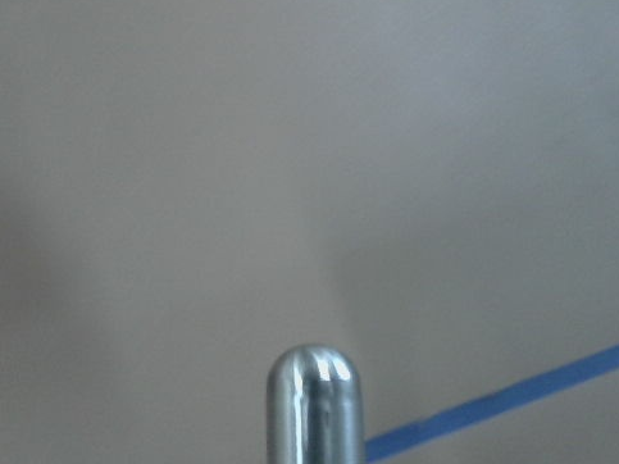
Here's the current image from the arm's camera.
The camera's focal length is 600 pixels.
the depth at point (459, 98)?
30.9 centimetres.

What is the true 3D distance from point (77, 391) to point (459, 98)?
22.9 centimetres.

Can you tell how far point (77, 391) is from the camera?
24.5 centimetres.

How far is point (586, 433) from me, looking through this camera?
26.9 centimetres.

How far from point (180, 191) is point (337, 19)?
12.3 centimetres.

